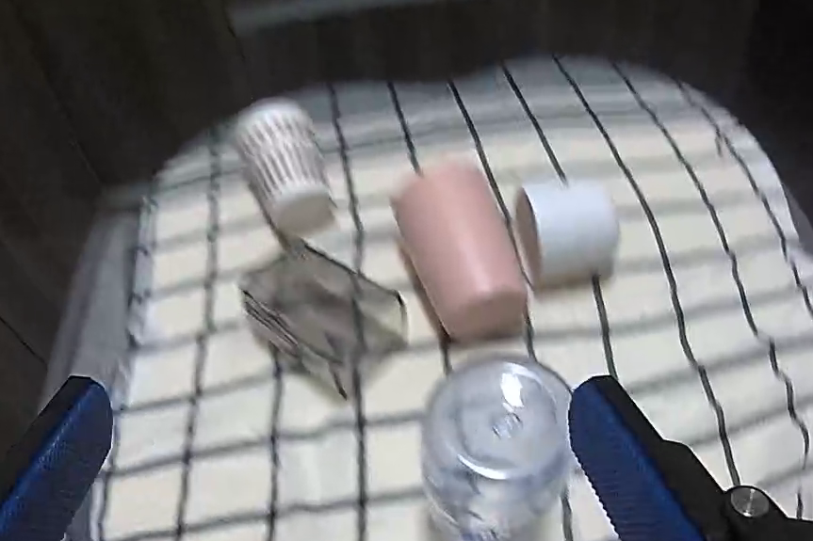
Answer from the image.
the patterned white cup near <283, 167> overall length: 12 centimeters
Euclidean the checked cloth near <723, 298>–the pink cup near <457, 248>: 21 centimeters
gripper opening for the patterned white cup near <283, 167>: 6 centimeters
